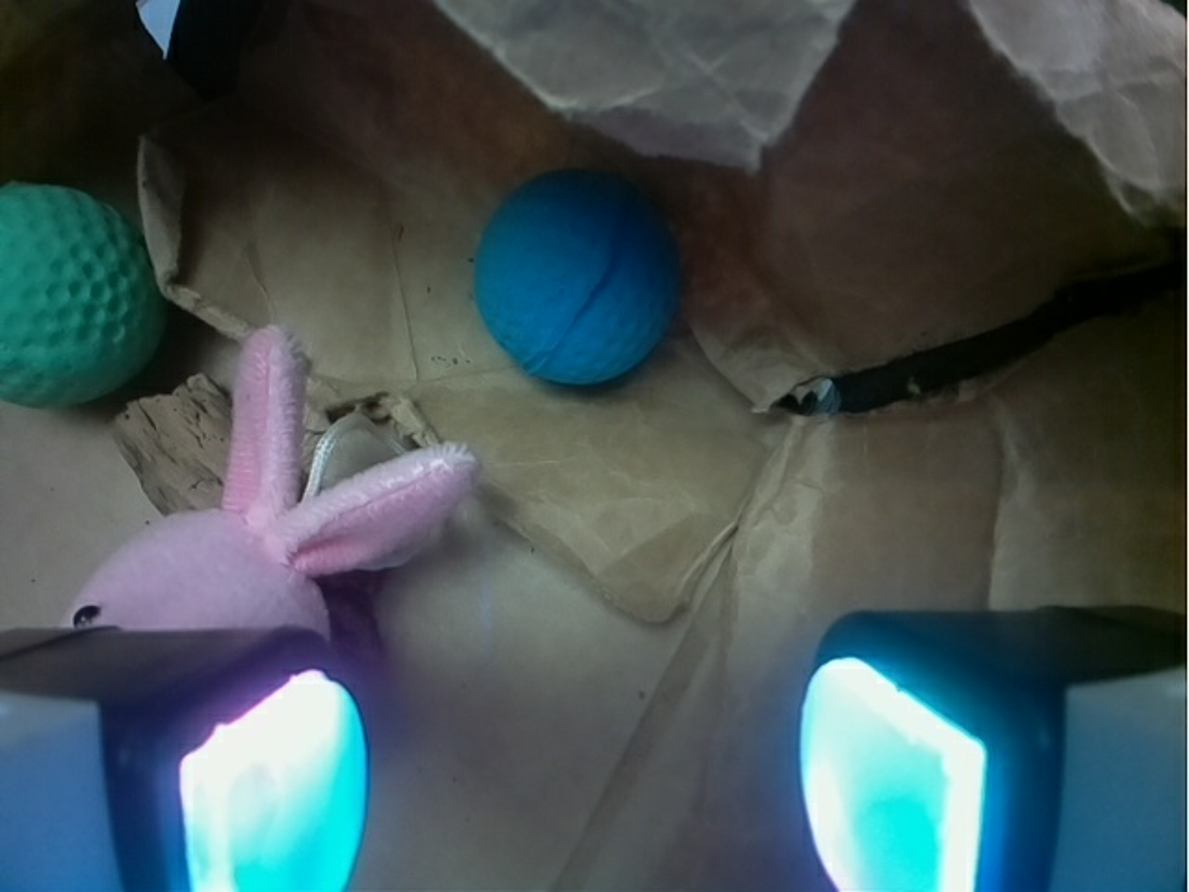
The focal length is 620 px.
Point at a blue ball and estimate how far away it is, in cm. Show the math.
Pixel: (574, 277)
Edges: (576, 171), (576, 385)
Size in the image = 385 − 171 = 214 px
Real size ≈ 3.9 cm
Depth = focal length × real size / size in the image = 620 × 3.9 / 214 = 11.3 cm
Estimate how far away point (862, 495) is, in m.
0.108
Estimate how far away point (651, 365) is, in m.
0.135
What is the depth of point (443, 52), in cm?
12.2
